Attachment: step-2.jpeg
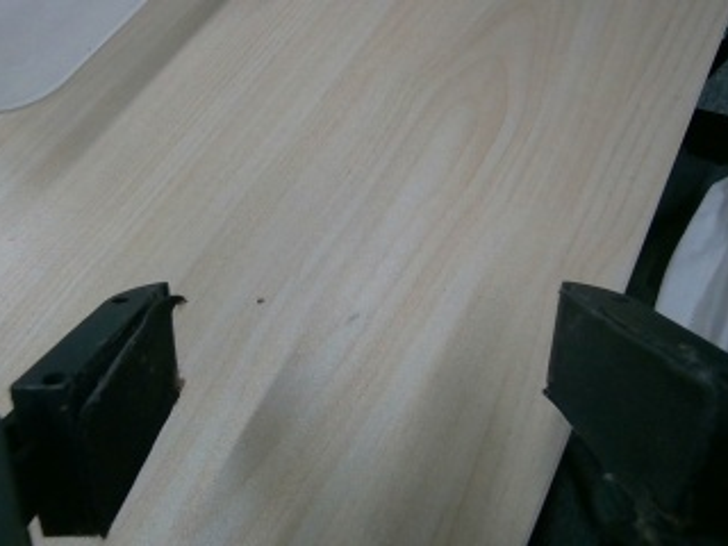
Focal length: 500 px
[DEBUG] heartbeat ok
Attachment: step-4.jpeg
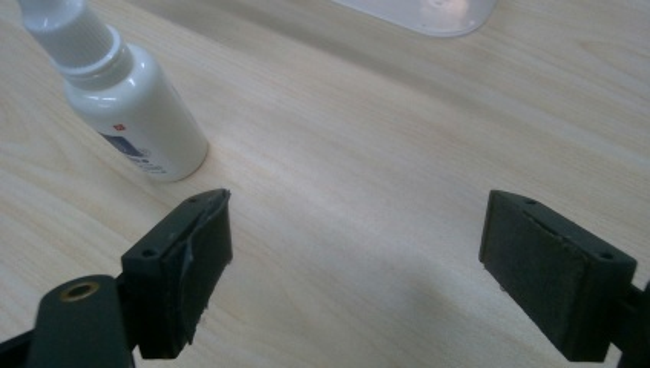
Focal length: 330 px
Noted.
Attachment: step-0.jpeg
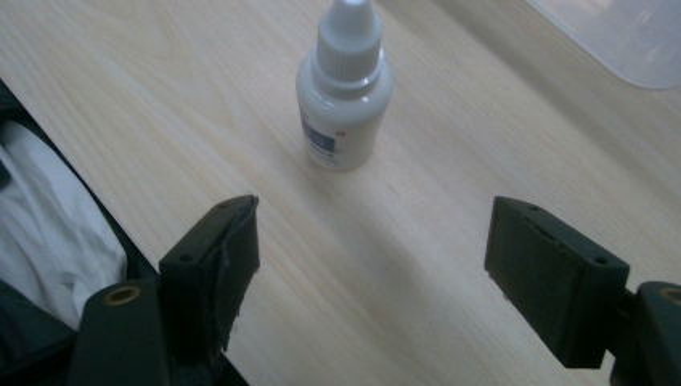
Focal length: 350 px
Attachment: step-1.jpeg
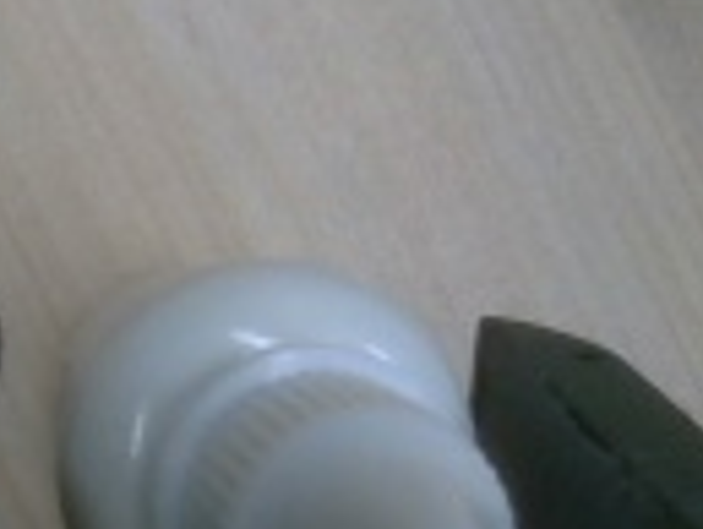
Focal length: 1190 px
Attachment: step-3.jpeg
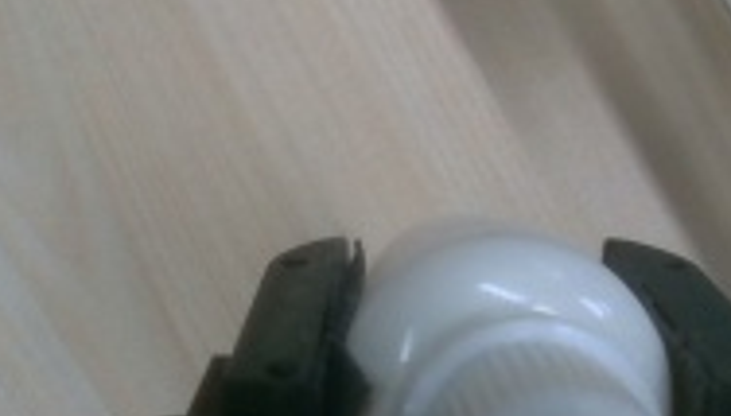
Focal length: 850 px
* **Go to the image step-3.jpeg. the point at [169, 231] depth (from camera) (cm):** 18.6
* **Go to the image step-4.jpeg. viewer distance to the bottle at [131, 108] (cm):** 10.5
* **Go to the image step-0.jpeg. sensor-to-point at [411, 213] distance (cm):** 15.1
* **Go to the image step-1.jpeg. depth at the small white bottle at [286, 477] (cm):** 8.1
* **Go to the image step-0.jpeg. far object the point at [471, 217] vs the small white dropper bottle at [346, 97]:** point at [471, 217]
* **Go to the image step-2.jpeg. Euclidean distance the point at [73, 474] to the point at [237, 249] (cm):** 9.3
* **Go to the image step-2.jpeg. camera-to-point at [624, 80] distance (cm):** 16.7
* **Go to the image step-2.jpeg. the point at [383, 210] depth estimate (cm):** 15.1
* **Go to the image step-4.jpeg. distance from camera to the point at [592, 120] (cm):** 15.4
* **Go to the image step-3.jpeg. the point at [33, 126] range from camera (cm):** 18.7
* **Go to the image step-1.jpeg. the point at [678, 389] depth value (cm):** 14.8
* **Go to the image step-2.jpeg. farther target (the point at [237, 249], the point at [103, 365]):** point at [237, 249]
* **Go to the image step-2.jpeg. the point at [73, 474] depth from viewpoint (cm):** 6.1
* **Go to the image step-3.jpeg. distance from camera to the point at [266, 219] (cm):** 18.6
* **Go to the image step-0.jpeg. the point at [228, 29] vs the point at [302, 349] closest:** point at [302, 349]
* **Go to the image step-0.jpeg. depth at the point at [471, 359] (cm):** 13.8
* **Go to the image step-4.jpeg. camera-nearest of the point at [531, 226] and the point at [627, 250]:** point at [531, 226]
